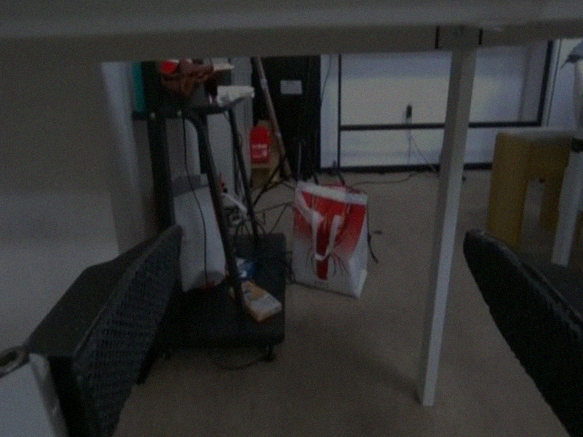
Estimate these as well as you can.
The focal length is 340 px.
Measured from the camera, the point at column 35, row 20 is 24.1 centimetres away.
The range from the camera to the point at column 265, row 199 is 239.0 centimetres.
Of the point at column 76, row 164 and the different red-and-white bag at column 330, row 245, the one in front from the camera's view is the point at column 76, row 164.
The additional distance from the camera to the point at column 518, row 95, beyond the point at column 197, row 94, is 194.3 centimetres.
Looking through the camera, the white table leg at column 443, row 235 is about 77.6 centimetres away.
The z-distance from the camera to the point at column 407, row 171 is 305.6 centimetres.
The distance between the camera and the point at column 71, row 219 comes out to 89.1 centimetres.
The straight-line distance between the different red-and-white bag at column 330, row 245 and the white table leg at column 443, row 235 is 59.7 centimetres.
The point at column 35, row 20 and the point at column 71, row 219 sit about 76.9 centimetres from each other.
